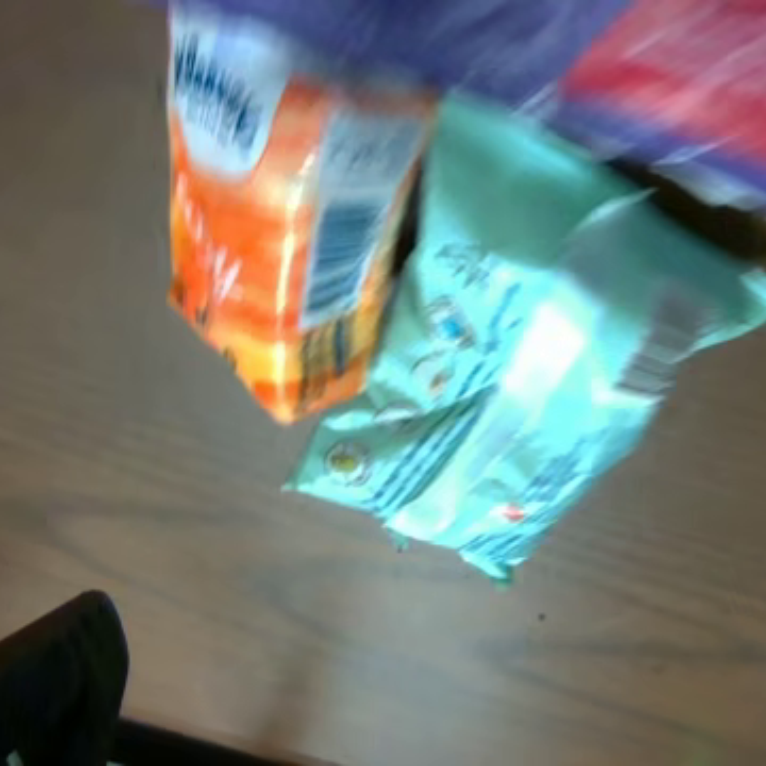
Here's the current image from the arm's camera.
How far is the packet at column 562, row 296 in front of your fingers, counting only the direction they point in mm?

59 mm

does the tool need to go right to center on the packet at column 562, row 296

yes

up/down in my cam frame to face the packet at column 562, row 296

up

